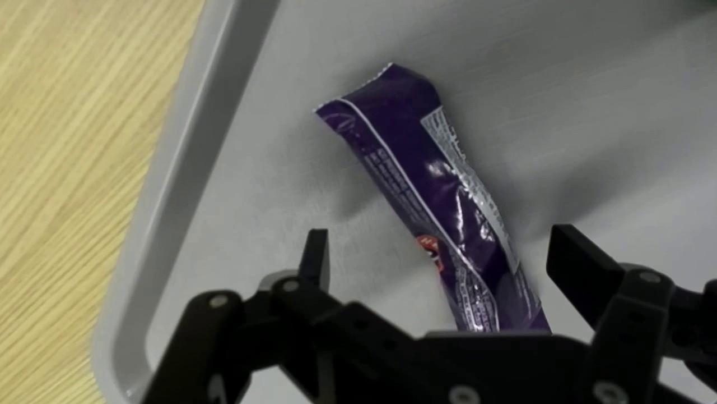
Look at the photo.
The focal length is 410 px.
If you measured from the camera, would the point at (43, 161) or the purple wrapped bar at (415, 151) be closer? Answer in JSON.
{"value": "purple wrapped bar at (415, 151)"}

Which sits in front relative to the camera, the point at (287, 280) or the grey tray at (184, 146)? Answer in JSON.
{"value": "point at (287, 280)"}

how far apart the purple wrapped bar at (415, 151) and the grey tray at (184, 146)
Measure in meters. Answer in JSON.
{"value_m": 0.094}

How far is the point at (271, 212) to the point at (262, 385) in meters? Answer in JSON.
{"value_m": 0.103}

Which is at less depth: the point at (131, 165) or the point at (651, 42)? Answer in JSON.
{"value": "point at (651, 42)"}

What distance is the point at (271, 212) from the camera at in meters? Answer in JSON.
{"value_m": 0.188}

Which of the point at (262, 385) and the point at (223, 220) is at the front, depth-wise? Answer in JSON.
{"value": "point at (223, 220)"}

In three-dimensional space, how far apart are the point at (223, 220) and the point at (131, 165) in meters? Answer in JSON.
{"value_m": 0.049}

